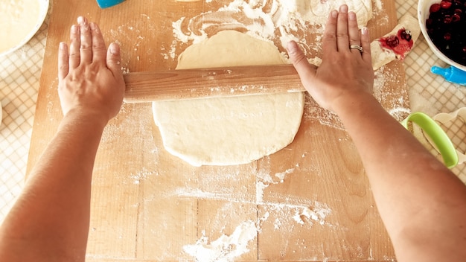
How much distance lies between the raw dough at <231, 114> and the wooden rolling pin at <211, 82>, point to point in cm? Round it.
=> 7cm
what depth is the spot at <22, 21> at
(Unit: cm) Round it.
=> 92cm
What depth would a depth sensor at the camera report for the raw dough at <231, 114> in cm? Round it.
=> 87cm
How far away does the wooden rolling pin at <211, 82> sit from the point where this was shot in cm? Round it.
=> 84cm
Calculate the distance from the spot at <22, 21> to the spot at <319, 129>. (Unit: cm) Round it.
=> 57cm
